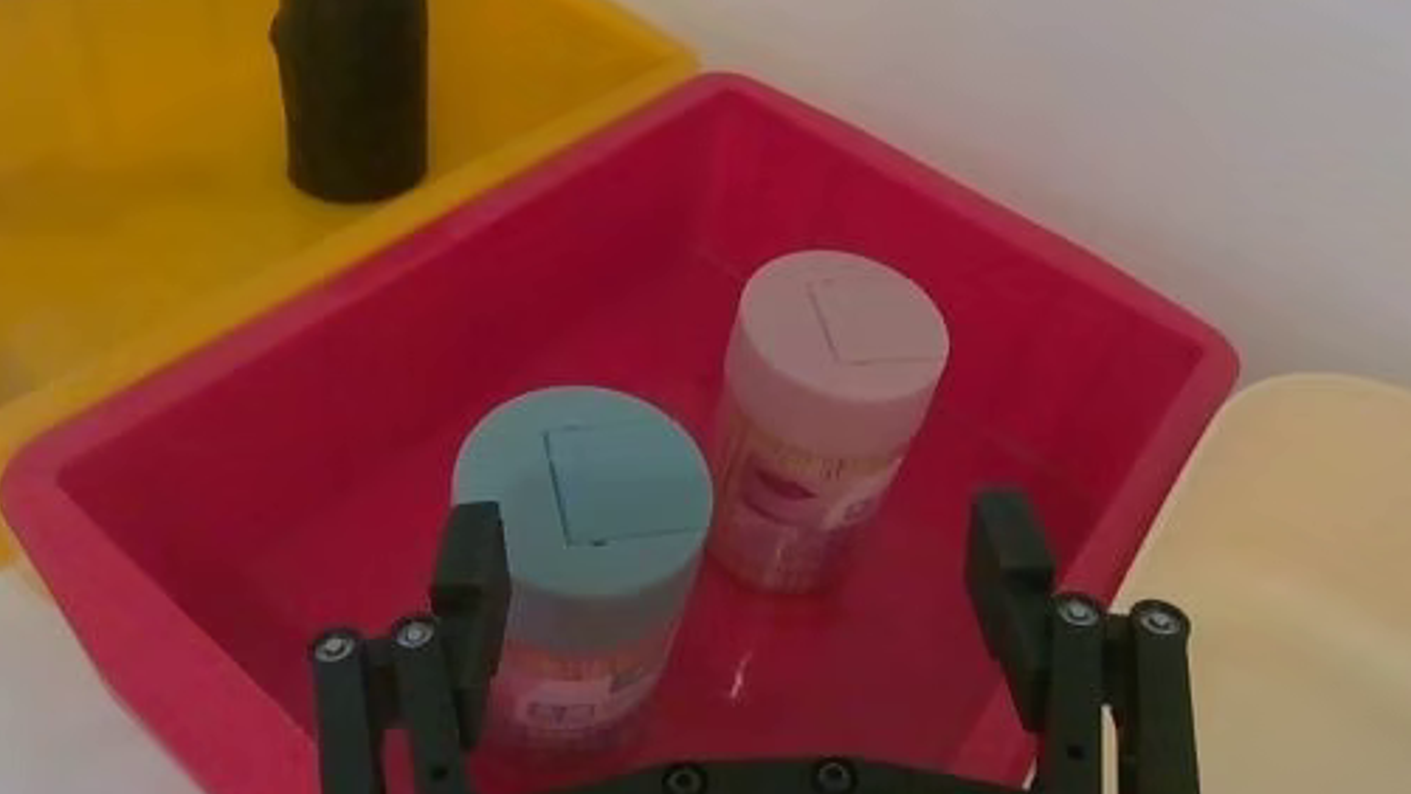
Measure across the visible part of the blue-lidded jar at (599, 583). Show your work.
True span: about 6.8 cm
Opposite edges: (562, 388), (625, 717)
Span in the image = sqrt((625 - 562)^2 + (717 - 388)^2) = 335 px
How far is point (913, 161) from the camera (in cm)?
33.1
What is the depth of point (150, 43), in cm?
36.6
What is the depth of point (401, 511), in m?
0.29
